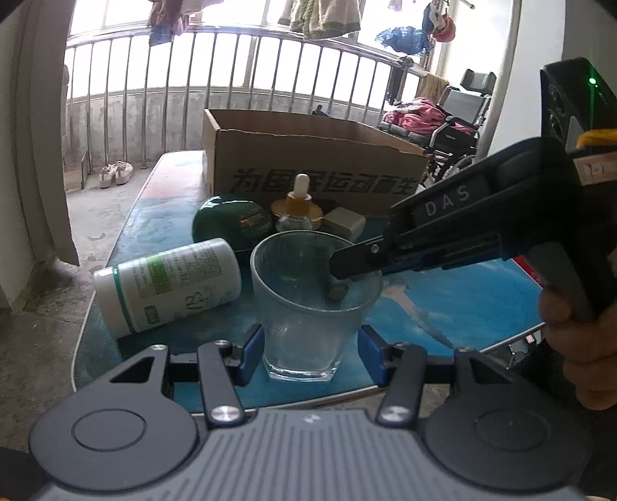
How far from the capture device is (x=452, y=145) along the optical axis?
1.43 meters

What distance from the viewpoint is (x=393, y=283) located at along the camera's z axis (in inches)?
12.08

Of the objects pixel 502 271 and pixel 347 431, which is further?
pixel 502 271

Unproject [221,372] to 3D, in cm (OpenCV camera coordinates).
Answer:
(-2.7, 3.4, 8.0)

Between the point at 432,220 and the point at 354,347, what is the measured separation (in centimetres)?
14.7

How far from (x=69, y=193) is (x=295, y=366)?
2026 mm

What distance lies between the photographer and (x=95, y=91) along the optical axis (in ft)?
4.45

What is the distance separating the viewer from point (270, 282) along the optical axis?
0.575 ft

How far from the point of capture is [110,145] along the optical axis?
1.61 metres

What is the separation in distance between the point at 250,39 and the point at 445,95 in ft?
4.79

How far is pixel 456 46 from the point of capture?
1.69 meters

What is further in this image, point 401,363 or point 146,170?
point 146,170

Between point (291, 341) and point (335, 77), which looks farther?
point (335, 77)

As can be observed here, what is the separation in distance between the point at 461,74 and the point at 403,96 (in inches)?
22.38

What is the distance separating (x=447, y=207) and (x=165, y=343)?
206 mm

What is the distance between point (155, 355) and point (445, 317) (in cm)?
27.3

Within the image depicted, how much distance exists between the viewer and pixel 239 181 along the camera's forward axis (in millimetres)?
322

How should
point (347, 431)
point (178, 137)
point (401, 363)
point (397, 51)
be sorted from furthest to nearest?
point (178, 137)
point (397, 51)
point (401, 363)
point (347, 431)

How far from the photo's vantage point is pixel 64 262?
33.86 inches

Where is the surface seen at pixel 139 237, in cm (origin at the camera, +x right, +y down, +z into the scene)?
(-20.3, -3.0, 29.7)

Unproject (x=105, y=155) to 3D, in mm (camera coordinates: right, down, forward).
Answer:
(-1509, -793, 1606)

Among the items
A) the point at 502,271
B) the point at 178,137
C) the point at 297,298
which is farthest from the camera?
the point at 178,137

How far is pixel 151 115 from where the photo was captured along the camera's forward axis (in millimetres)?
1625
